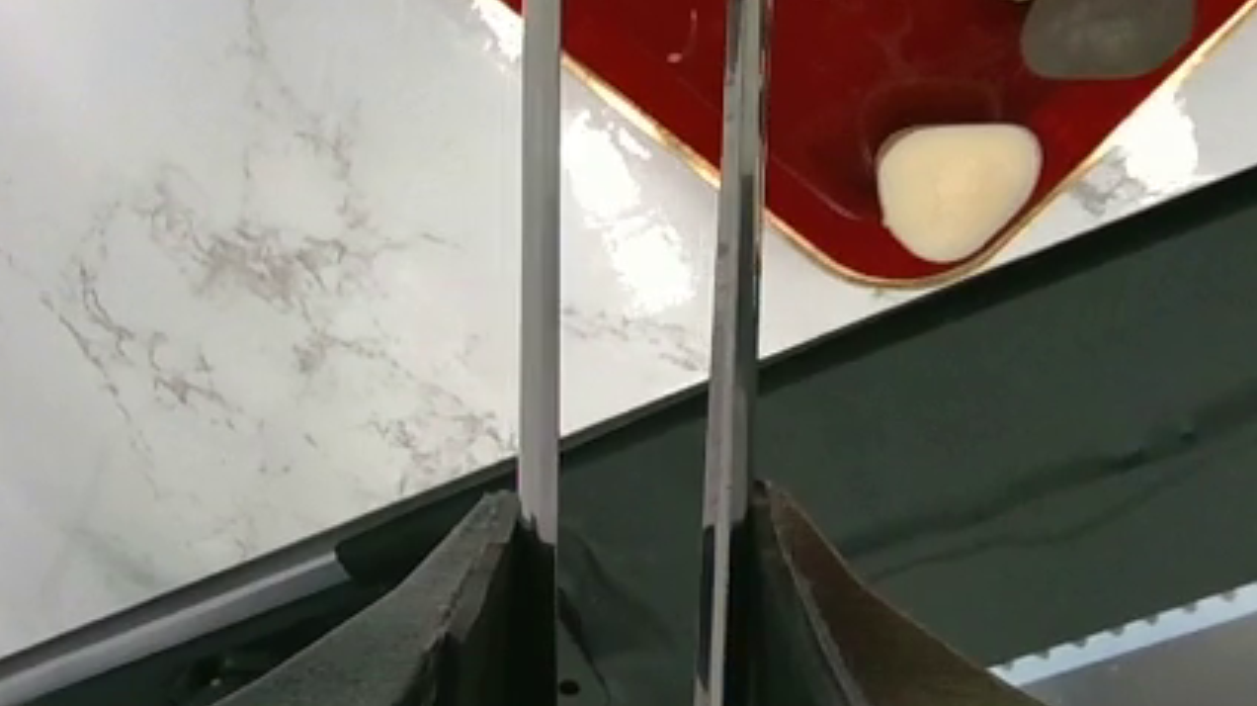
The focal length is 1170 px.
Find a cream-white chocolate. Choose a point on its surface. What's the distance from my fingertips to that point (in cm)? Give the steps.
Where the fingertips would meet: pixel (632, 520), depth ≈ 14.9 cm
Cream-white chocolate: pixel (956, 179), depth ≈ 24.9 cm
Forward = object depth - fingertip depth = 24.9 - 14.9 = 10.0 cm
Right of the fingertips ≈ 6.8 cm
Down from the fingertips ≈ -6.0 cm
Straight-line distance = √(forward² + right² + down²) = √(10.0² + 6.8² + (-6.0)²) = 13.5 cm
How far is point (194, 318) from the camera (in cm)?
29.4
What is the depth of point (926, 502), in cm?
31.4
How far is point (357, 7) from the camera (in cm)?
25.4
